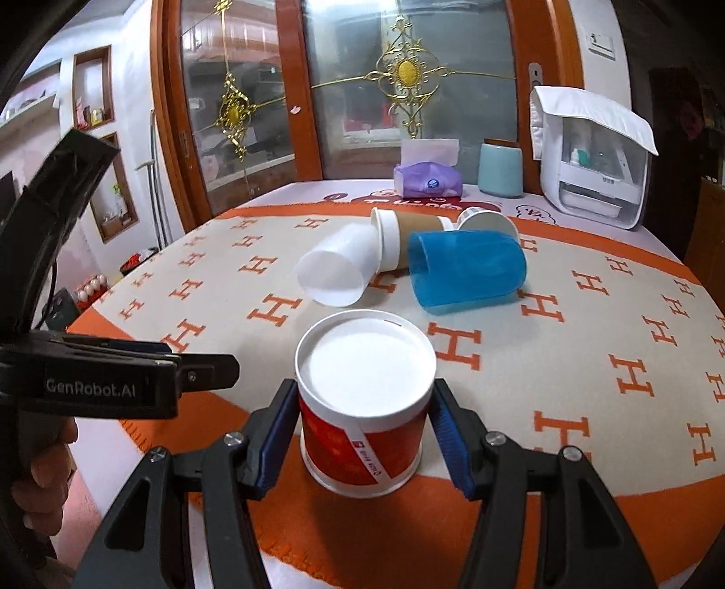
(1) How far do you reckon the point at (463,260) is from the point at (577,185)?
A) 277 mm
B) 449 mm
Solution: B)
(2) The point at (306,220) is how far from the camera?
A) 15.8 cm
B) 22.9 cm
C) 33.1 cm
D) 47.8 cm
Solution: D)
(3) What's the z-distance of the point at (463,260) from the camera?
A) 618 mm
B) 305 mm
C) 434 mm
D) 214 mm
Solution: D)
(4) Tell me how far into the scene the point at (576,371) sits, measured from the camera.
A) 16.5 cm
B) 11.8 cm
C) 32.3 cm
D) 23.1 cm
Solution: A)
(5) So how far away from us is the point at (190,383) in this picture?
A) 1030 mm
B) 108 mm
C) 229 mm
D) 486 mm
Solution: B)
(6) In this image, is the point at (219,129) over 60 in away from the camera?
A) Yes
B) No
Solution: B)
